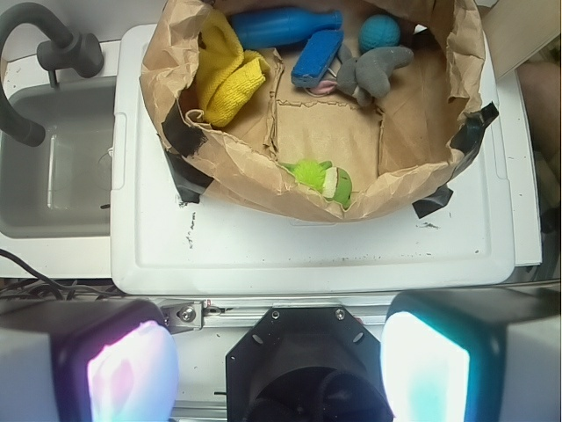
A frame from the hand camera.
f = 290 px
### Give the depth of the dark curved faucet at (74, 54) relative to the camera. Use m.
0.290 m

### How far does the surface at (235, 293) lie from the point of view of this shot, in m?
0.280 m

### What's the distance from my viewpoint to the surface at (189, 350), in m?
0.301 m

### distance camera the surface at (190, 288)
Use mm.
282 mm

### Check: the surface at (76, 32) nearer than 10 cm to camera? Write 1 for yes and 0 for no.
0

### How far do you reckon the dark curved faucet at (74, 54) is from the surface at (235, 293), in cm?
30.4 cm

